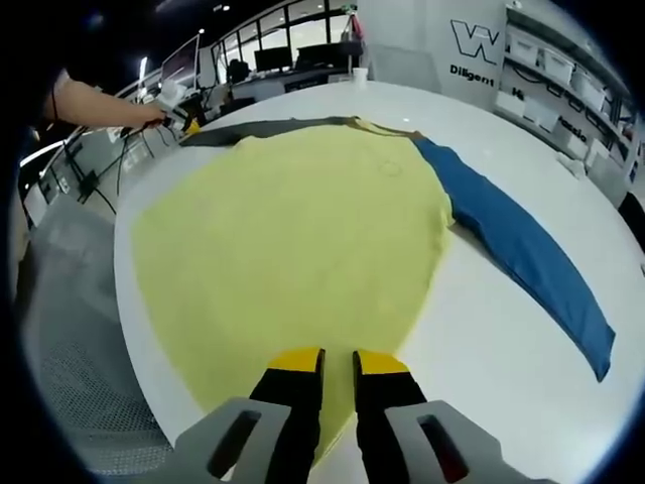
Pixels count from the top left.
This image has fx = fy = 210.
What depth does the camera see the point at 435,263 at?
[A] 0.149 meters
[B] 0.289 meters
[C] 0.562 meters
[A] 0.149 meters
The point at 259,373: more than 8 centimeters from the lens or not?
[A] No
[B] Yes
[B] Yes
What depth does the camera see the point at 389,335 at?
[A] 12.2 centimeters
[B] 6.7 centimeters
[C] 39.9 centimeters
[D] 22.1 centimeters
[A] 12.2 centimeters
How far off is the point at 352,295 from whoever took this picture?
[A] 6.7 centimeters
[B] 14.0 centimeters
[B] 14.0 centimeters
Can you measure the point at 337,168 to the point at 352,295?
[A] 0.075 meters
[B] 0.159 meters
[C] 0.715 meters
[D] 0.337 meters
[B] 0.159 meters
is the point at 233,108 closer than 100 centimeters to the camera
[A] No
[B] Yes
[A] No
